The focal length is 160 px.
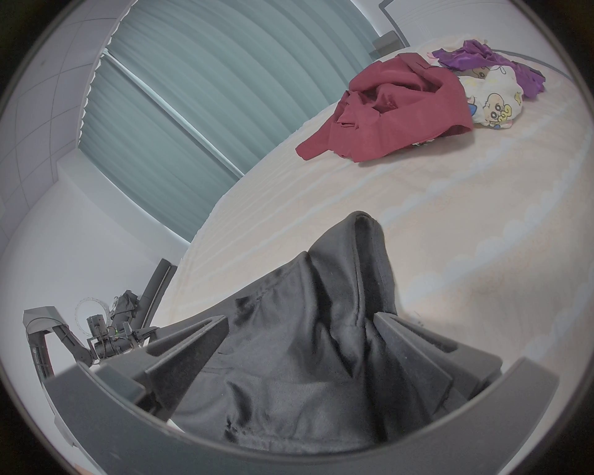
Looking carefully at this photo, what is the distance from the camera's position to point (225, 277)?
12.06 inches

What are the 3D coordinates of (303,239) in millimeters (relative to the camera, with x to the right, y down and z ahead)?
(9, 2, 214)

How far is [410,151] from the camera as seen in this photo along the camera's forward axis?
6.56 inches

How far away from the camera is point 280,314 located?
5.97 inches

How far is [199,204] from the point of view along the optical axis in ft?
5.991

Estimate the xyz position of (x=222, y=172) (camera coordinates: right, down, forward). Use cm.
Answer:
(-79.1, -69.4, 155.1)

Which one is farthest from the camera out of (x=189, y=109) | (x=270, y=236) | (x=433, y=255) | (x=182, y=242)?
(x=182, y=242)

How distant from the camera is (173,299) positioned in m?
0.531

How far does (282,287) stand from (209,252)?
0.453m

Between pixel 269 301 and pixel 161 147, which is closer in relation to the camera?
pixel 269 301

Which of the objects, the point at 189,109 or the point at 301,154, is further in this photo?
the point at 189,109

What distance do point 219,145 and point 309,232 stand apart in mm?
1648

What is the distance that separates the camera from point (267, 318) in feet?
0.535

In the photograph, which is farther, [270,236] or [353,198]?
[270,236]

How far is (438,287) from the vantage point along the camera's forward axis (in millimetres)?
85

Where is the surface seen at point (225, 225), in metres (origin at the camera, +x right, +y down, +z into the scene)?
(-0.269, -0.045, 0.574)

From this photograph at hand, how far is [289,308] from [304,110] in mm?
1531

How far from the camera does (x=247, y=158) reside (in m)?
1.454

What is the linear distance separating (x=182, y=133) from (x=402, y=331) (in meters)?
1.986

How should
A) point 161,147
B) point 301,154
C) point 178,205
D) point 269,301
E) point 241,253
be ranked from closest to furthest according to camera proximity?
point 269,301, point 241,253, point 301,154, point 161,147, point 178,205

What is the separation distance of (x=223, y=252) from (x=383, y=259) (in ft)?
1.293

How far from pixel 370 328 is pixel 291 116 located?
1.563m

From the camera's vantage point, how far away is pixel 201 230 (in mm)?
1053
